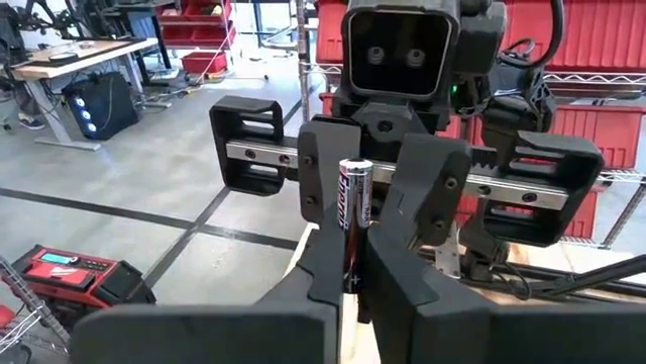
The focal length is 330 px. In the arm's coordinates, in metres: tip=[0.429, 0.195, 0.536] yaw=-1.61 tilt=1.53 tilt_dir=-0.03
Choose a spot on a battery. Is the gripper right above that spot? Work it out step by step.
Battery: at (352, 206)
Where the gripper would land: (355, 242)
Error right in the image ≈ -0.001 m
Error up in the image ≈ 0.000 m
Image right, in the arm's axes = (cos(yaw), sin(yaw)) = (cos(-1.61), sin(-1.61)) = (-0.039, -0.999)
Image up, in the arm's axes = (-sin(yaw), cos(yaw)) = (0.999, -0.039)
Move = error right * image right + error up * image up = -0.001 * (-0.039, -0.999) + 0.000 * (0.999, -0.039) = (0.000, 0.001) m
Goal = tip + move = (0.429, 0.195) + (0.000, 0.001) = (0.429, 0.196) m
Distance to move = sqrt(0.000^2 + 0.001^2) = 0.001 m
Lined up (within 0.02 m)? 0.001 < 0.02, so yes
